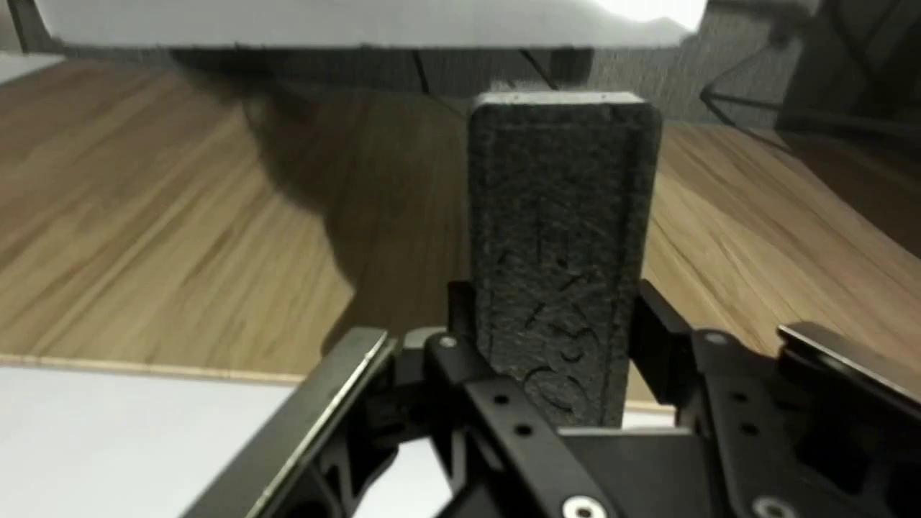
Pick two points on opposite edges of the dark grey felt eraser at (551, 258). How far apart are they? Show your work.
Actual span ≈ 4.9 cm
Opposite edges: (470, 258), (642, 260)
Apparent span = √((642 − 470)² + (260 − 258)²) = 172 px
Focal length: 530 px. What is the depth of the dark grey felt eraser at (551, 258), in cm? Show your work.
Depth = focal length × actual span ÷ apparent span = 530 × 4.9 ÷ 172 = 15.1 cm
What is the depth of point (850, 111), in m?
1.057
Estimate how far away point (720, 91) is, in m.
1.067
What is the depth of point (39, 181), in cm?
69.3
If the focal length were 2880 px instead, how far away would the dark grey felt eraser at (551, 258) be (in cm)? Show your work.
Depth = focal length × actual span ÷ apparent span = 2880 × 4.9 ÷ 172 = 82.0 cm
